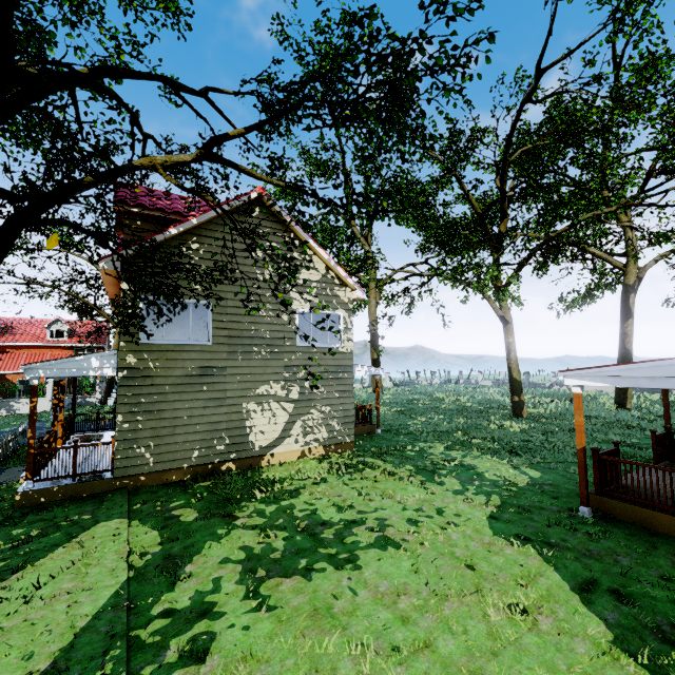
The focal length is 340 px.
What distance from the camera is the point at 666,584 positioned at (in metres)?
5.01

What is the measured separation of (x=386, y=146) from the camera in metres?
5.99

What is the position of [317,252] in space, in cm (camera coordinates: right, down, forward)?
(-75, -327, 1299)

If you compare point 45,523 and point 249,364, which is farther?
point 249,364

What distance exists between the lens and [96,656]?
12.9 feet

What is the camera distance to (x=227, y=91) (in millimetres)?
8578

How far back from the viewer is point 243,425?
36.7 feet

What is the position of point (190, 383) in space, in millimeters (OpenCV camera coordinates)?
(-4564, 1423, 10469)

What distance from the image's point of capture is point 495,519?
24.1ft

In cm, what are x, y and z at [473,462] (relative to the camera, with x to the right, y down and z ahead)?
(466, 429, 1159)

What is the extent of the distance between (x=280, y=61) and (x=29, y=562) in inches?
526

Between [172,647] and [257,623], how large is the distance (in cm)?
102

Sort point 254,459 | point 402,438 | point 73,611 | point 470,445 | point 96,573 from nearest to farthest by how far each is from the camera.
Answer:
point 73,611, point 96,573, point 254,459, point 470,445, point 402,438

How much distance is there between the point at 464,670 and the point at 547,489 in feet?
22.2

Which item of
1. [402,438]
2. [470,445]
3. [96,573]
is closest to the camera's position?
[96,573]

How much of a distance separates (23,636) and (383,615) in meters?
4.60

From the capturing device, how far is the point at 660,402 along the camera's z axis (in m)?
24.8

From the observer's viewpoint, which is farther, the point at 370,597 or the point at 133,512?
the point at 133,512

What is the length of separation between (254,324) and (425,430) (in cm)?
1041

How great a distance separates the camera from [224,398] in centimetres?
1096

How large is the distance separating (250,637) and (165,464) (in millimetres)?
6954

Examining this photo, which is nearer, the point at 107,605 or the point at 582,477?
the point at 107,605

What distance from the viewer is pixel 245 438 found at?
1121cm
